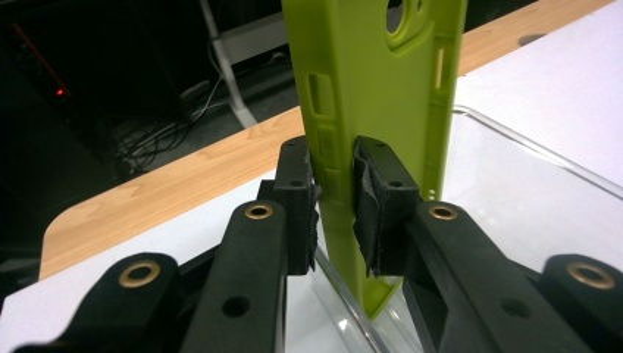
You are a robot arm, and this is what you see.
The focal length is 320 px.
**Give a pixel on the green phone case, and its distance along the optical axis in mm.**
column 382, row 88, 130 mm

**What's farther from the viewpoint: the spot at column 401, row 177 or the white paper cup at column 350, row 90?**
Not visible

